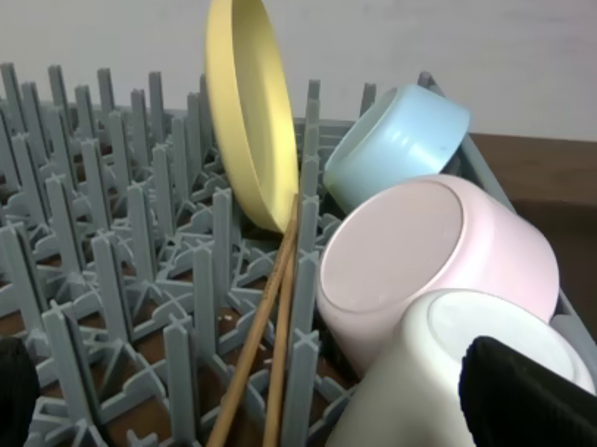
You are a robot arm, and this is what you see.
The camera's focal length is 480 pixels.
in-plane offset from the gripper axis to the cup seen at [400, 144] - 10.3 centimeters to the right, then 3.3 centimeters down
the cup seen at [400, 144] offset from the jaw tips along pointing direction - 22.2 centimeters
